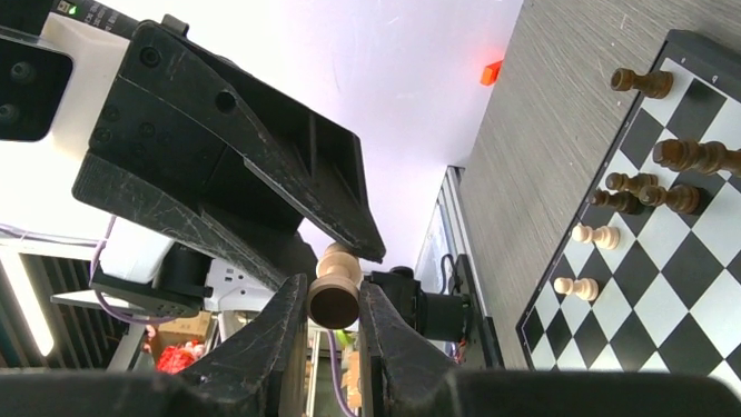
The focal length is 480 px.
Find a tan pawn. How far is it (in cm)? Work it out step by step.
Position in the image: (584, 287)
Endpoints: (554, 288), (597, 290)
Span in pixels = sqrt((597 - 554)^2 + (290 - 288)^2) = 43 px
Actual span ≈ 3.0 cm
Distance = focal length * actual span / span in pixels = 480 * 3.0 / 43 = 33.5 cm
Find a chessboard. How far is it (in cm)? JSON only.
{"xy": [699, 310], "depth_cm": 25.0}
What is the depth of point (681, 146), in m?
0.215
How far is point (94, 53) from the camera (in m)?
0.200
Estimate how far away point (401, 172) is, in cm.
86.3
